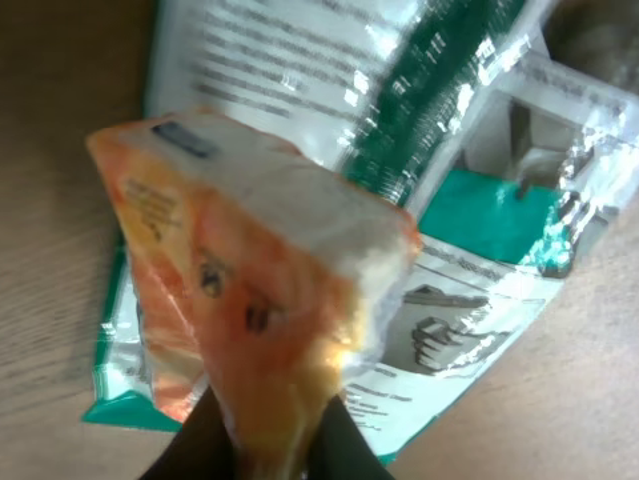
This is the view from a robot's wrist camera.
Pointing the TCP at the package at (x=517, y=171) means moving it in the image up.
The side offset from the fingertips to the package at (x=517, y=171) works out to 0.061 m right.
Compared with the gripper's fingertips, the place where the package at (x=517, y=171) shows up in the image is higher.
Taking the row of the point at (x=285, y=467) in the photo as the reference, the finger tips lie above it.
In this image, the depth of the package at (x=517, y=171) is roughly 0.104 m.
